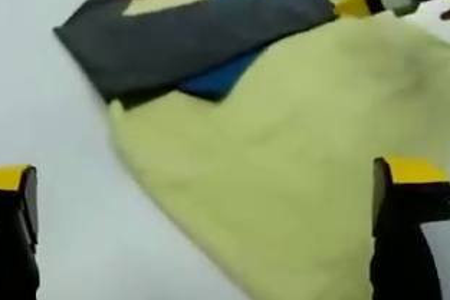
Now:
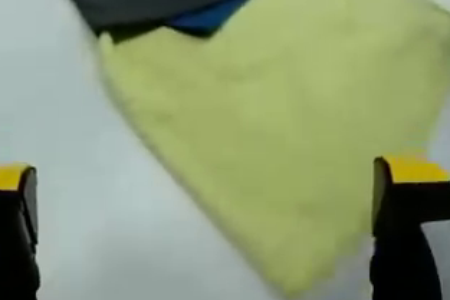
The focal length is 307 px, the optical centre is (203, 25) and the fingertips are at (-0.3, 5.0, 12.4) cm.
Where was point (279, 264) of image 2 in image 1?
out of view
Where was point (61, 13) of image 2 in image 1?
[67, 76]
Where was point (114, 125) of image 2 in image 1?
[130, 195]
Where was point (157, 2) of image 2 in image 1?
[165, 64]
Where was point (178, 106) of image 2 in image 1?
[195, 174]
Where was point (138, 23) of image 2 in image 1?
[148, 88]
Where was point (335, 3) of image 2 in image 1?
[343, 52]
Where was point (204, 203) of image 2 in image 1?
[226, 266]
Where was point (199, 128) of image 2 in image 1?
[217, 195]
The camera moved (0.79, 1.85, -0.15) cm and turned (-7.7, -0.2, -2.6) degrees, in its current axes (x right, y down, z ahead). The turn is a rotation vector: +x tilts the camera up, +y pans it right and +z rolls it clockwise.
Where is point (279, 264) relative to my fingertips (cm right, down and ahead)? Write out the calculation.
Same point in image 1: out of view, so can't triangulate
Estimated depth ≈ 12.8 cm
Right of the camera ≈ 4.2 cm
Down from the camera ≈ 13.3 cm
From the fingertips = (right, down, depth) − fingertips = (4.2, 13.3, 12.8) − (-0.3, 5.0, 12.4) = (4.5, 8.3, 0.4) cm
Is that point where the fingertips would close? no
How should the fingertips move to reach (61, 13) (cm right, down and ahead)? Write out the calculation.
Same point in image 1: (67, 76)
Lens distortion: too large to triangulate
Estimated depth ≈ 28.3 cm
Right of the camera ≈ -14.2 cm
Down from the camera ≈ -1.2 cm
From the fingertips = (right, down, depth) − fingertips = (-14.2, -1.2, 28.3) − (-0.3, 5.0, 12.4) = (-13.9, -6.2, 15.9) cm
Is that point where the fingertips would close? no
